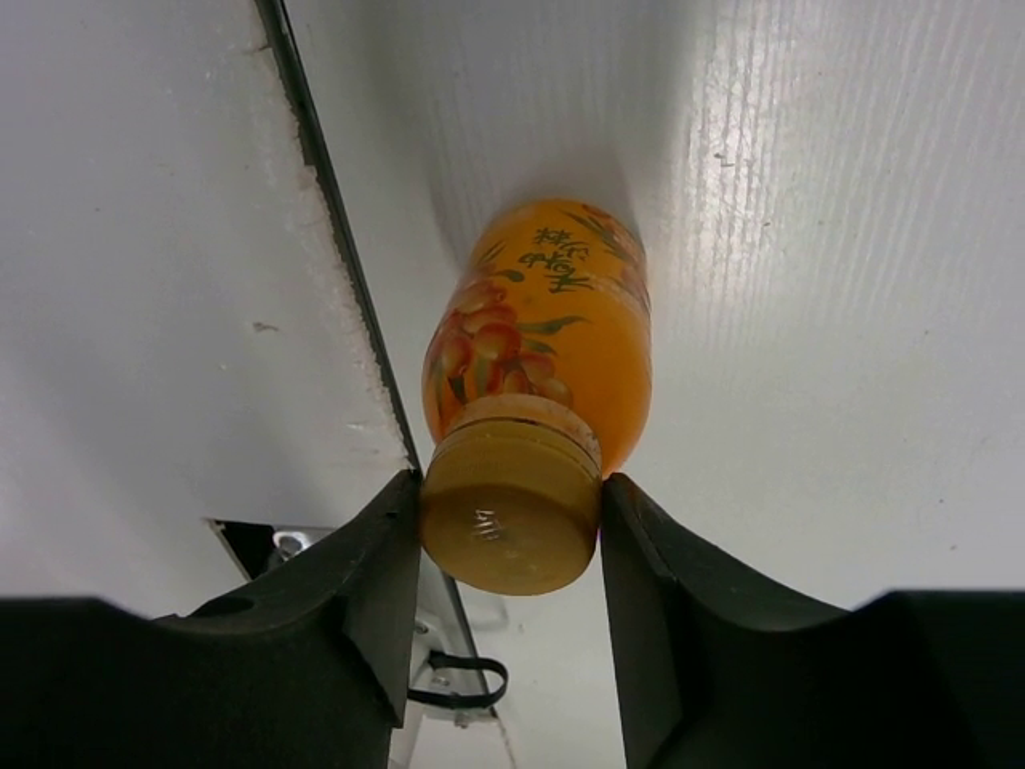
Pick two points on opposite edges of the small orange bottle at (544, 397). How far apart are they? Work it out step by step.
True size ≈ 6.0 cm
Endpoints: (423, 395), (648, 400)
Size in the image = sqrt((648 - 423)^2 + (400 - 395)^2) = 225 px
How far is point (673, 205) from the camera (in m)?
0.199
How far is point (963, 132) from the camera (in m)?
0.173
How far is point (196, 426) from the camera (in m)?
0.295
